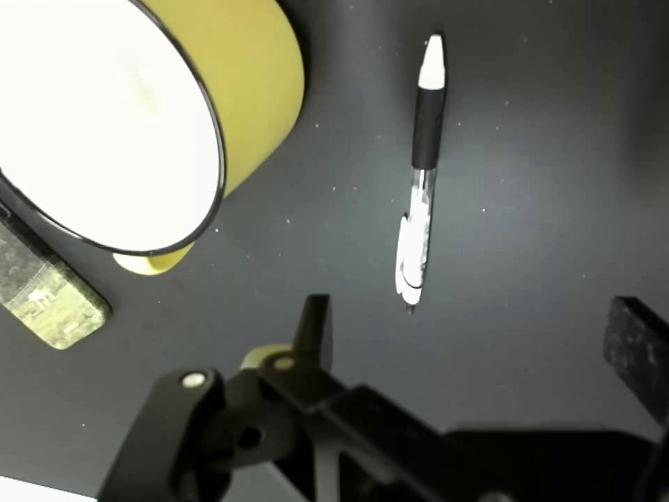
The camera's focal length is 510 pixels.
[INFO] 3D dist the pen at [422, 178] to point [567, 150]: 0.06 m.
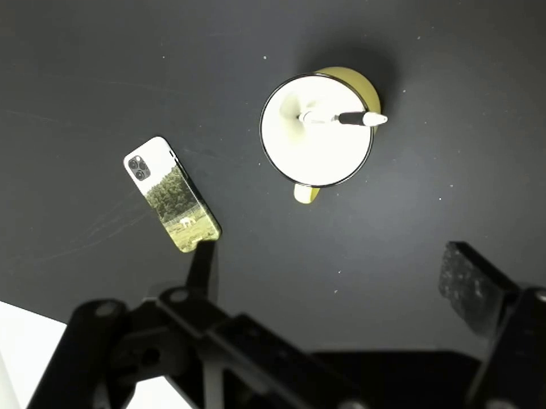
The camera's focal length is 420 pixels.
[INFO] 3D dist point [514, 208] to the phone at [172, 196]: 0.38 m.
